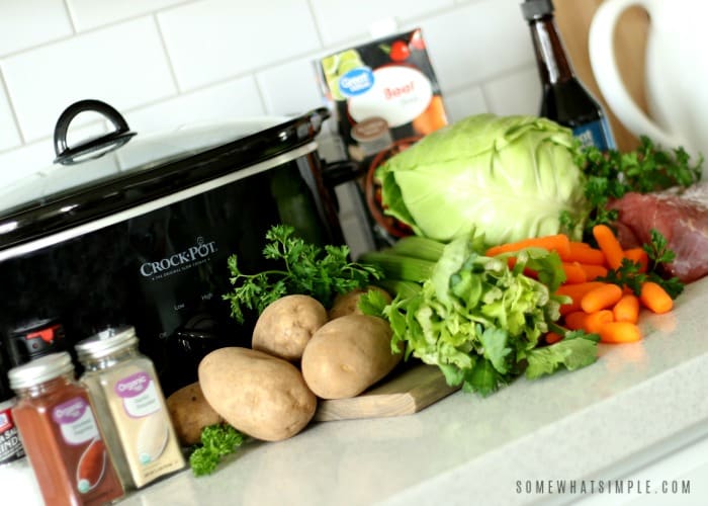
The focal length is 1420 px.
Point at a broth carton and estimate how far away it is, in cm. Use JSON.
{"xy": [382, 93], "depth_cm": 138.0}
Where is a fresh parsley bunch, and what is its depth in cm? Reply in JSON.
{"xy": [295, 273], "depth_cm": 118.7}
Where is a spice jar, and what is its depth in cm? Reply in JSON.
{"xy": [130, 406], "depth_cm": 105.7}
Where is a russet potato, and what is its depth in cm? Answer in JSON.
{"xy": [257, 393], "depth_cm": 106.3}
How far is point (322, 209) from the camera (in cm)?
124.5
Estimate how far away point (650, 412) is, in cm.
94.7
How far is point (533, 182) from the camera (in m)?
1.243
